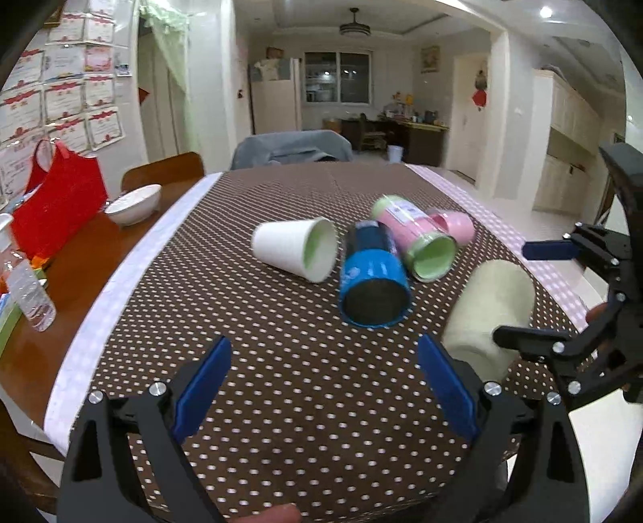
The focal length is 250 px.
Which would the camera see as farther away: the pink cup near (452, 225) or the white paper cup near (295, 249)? The pink cup
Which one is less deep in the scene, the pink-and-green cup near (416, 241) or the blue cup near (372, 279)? The blue cup
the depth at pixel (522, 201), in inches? 101.1 in
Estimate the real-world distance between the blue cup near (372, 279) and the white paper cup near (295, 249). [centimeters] 8.9 cm
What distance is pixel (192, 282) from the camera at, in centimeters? 29.1 cm
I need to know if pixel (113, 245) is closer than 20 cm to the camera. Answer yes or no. No
